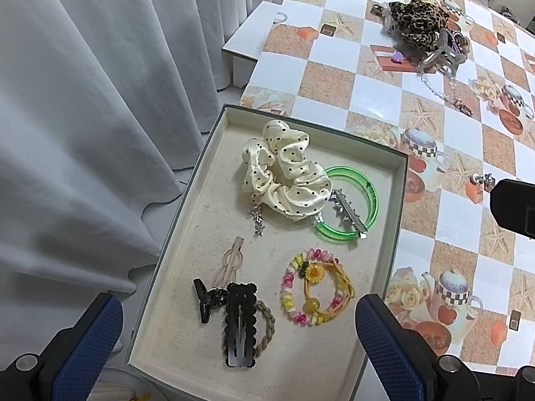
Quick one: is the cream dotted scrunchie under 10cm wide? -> yes
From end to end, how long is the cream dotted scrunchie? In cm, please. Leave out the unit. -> 9.3
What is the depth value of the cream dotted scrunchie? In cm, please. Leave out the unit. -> 30.4
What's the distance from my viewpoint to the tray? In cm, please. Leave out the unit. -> 27.6
